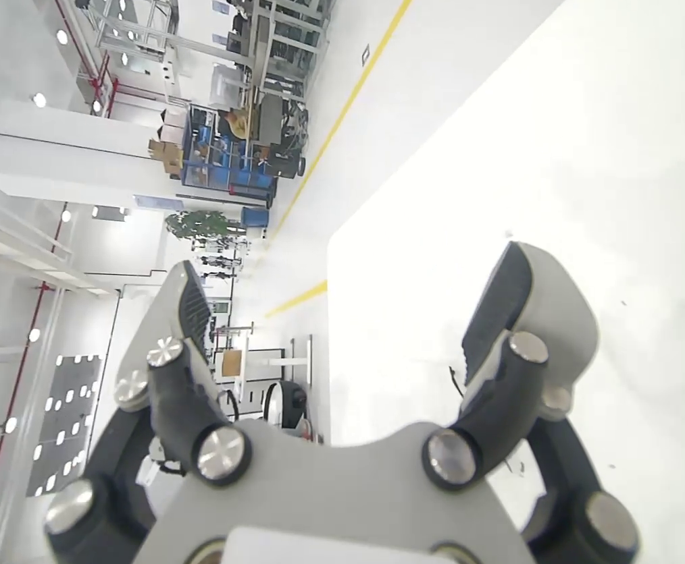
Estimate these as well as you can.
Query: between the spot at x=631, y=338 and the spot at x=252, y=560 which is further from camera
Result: the spot at x=631, y=338
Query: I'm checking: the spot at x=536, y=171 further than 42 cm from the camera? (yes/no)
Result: no
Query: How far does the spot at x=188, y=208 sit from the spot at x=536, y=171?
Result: 612.3 cm
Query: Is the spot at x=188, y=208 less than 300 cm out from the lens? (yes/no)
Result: no
